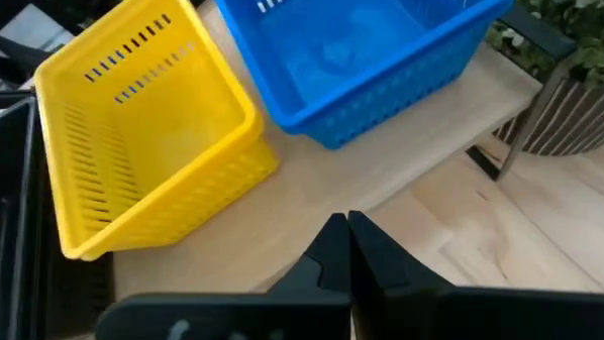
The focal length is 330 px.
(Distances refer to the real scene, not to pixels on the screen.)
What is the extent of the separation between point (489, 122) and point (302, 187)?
0.111m

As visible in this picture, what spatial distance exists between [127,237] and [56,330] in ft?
0.185

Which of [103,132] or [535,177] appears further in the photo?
[535,177]

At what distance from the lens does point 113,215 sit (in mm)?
191

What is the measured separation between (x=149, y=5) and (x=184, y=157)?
102 mm

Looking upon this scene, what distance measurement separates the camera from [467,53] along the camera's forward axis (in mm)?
163

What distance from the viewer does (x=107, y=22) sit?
0.214 m

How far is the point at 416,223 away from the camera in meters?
0.312

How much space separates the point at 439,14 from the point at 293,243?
15.4cm

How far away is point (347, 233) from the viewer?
3.34 inches

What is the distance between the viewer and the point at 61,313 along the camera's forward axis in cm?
17.0

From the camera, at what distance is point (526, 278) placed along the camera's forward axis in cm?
26.6

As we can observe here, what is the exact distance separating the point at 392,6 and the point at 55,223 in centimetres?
24.8

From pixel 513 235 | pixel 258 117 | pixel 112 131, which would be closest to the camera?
pixel 258 117

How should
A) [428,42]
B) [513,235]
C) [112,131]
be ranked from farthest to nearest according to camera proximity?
[513,235]
[112,131]
[428,42]

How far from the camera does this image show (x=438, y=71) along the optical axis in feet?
0.542

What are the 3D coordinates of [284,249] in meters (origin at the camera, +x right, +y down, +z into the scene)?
(-0.010, 0.046, 0.188)

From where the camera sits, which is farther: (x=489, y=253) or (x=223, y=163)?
(x=489, y=253)

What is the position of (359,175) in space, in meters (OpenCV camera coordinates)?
(0.033, 0.003, 0.190)

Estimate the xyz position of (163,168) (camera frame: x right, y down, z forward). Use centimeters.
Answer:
(-9.8, -0.1, 23.0)

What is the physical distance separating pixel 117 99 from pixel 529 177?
1.175 ft

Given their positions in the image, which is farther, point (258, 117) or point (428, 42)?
point (258, 117)

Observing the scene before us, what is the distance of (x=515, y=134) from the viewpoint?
247 mm
